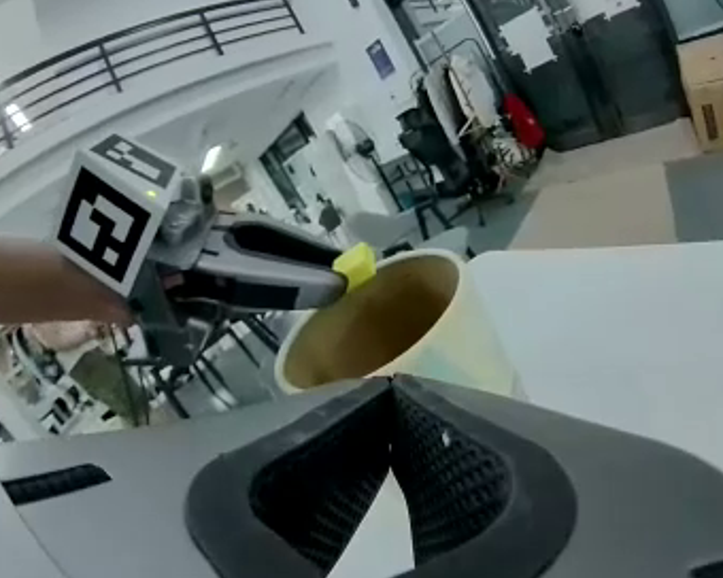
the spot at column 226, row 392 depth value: 2.609 m
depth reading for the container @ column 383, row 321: 0.364 m
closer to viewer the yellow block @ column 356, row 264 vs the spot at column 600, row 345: The yellow block @ column 356, row 264
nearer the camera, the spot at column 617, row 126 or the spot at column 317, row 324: The spot at column 317, row 324
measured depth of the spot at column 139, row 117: 2.597 m
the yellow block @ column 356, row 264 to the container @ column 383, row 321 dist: 0.139 m
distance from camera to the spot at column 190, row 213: 0.200 m
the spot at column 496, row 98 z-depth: 2.701 m
